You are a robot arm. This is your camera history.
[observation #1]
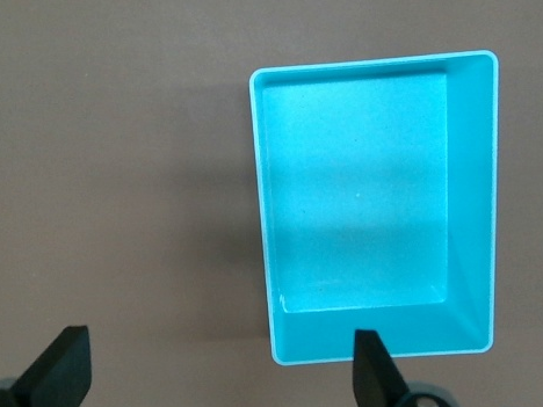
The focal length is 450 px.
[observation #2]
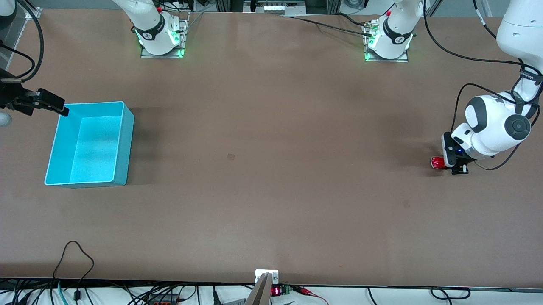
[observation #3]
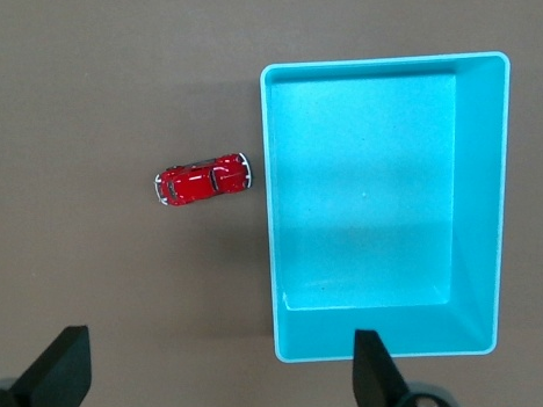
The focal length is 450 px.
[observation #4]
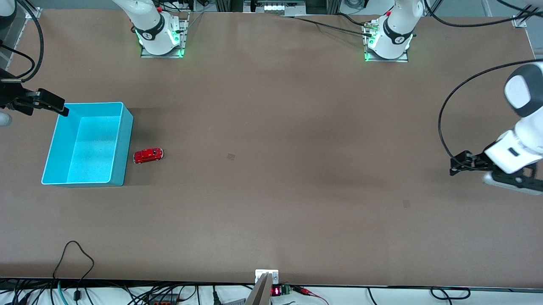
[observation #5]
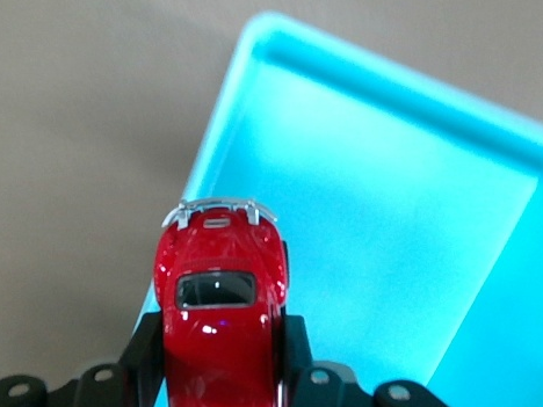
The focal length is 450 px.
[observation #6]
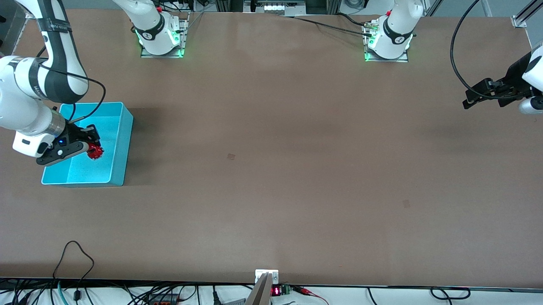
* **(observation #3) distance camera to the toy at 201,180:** 51.6 centimeters
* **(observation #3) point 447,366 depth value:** 61.8 centimeters
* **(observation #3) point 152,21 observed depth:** 51.1 centimeters
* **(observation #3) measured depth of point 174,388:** 62.3 centimeters
